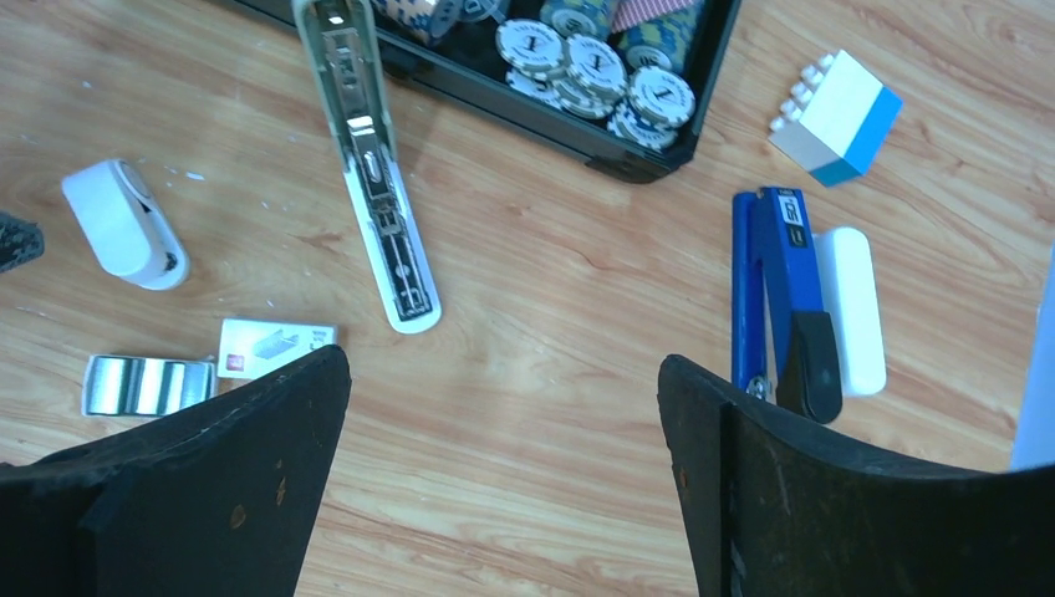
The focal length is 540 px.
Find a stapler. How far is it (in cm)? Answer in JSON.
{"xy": [804, 276], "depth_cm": 31.1}
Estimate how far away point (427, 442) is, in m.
0.302
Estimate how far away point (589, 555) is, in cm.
31.7
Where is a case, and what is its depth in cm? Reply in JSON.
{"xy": [455, 71], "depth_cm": 27.2}
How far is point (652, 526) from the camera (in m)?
0.327
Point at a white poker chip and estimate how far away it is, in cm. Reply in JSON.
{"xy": [661, 96], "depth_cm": 30.0}
